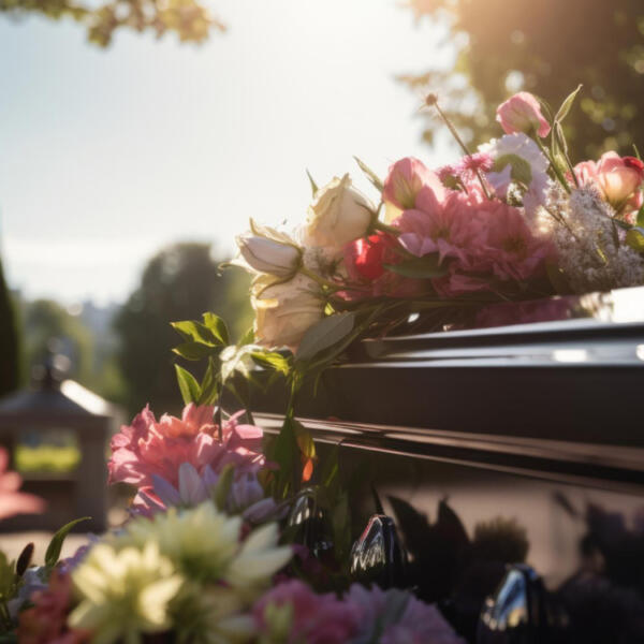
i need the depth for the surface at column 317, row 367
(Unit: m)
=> 0.944 meters.
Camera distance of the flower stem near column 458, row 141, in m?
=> 0.999 meters.
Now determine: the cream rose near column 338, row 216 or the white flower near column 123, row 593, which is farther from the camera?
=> The cream rose.
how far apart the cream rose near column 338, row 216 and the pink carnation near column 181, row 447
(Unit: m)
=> 0.198 meters.
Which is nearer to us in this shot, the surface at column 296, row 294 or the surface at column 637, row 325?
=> The surface at column 637, row 325.
